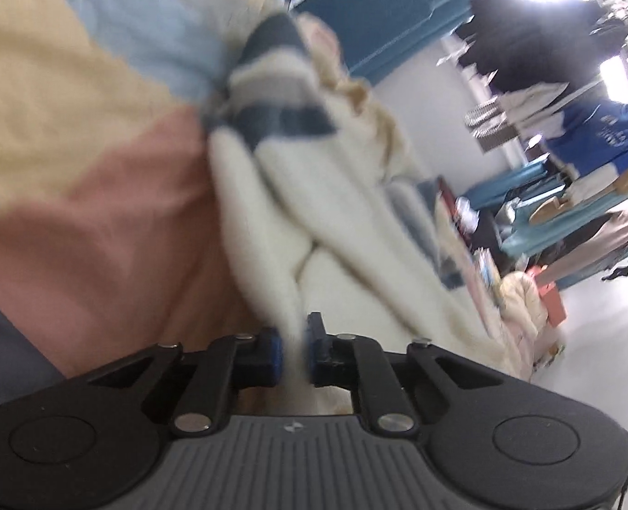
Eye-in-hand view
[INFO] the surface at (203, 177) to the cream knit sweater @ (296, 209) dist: 7.4 cm
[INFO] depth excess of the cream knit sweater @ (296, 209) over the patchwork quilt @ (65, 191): 12.3 cm
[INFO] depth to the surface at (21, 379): 9.5 cm
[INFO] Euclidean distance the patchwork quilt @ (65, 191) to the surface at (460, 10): 211.6 cm
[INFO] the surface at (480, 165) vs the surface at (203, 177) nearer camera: the surface at (203, 177)
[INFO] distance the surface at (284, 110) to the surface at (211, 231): 14.2 cm
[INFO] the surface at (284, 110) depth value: 27.8 cm
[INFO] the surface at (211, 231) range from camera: 19.4 cm
